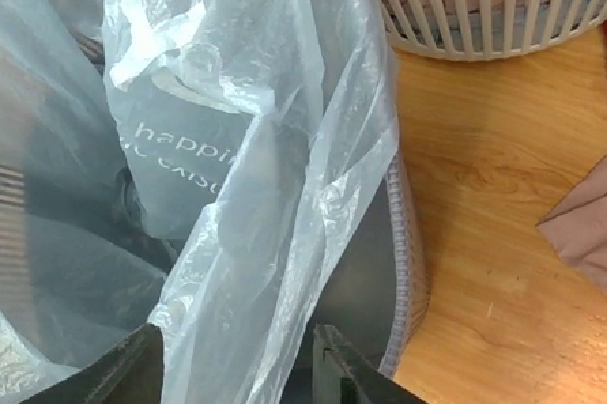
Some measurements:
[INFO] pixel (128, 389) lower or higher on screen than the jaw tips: lower
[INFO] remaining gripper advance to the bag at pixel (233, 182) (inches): 2.1
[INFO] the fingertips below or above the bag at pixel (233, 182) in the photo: below
